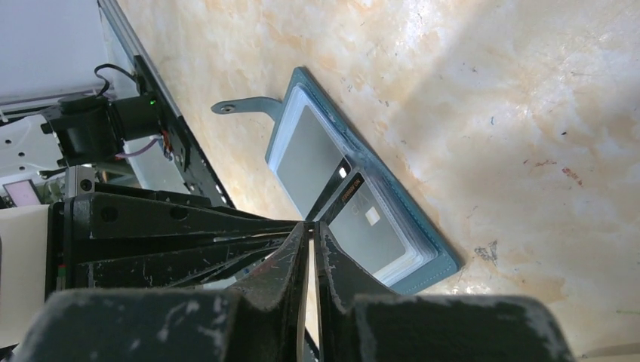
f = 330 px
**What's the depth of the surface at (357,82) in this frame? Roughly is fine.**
About 0.18 m.

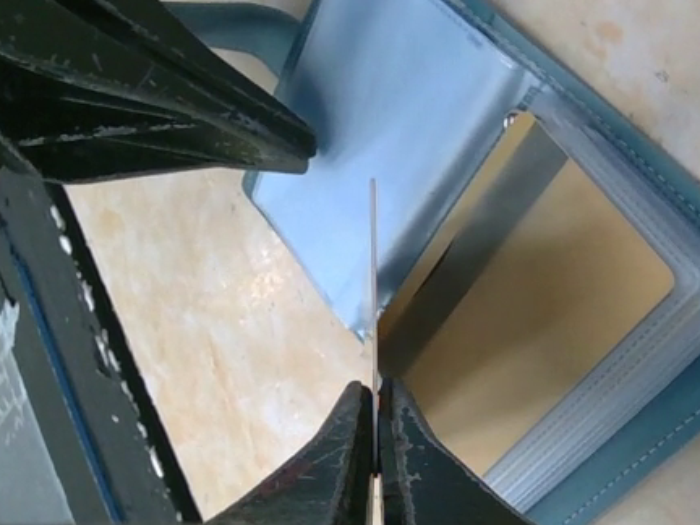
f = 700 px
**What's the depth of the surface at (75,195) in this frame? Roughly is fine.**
About 0.36 m.

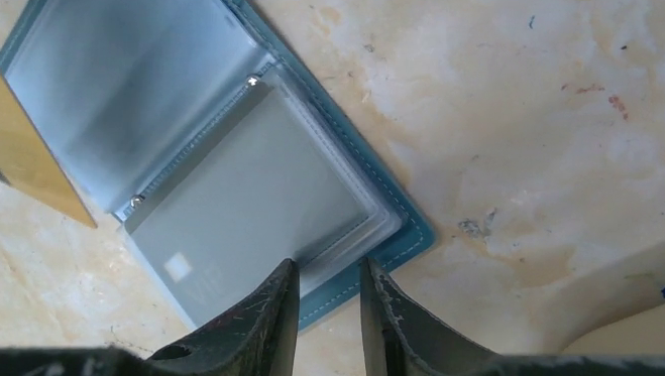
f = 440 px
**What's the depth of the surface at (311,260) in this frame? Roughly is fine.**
About 0.14 m.

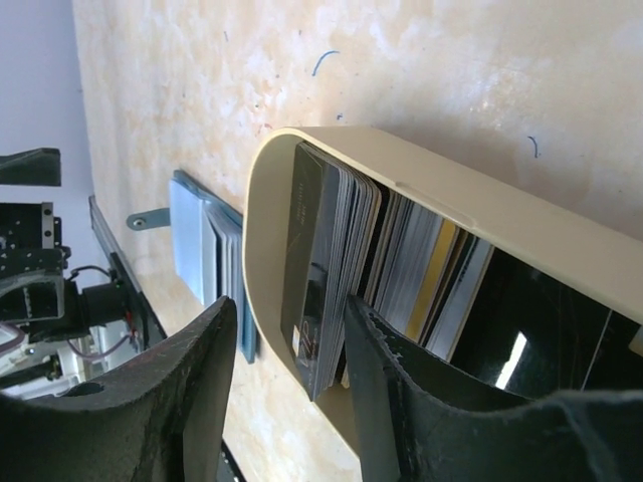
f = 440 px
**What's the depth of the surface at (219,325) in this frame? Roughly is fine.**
About 0.11 m.

